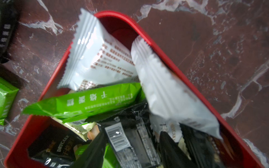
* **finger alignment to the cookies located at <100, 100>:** Left by 24 millimetres, up by 45 millimetres.
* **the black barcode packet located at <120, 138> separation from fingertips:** 20 millimetres.
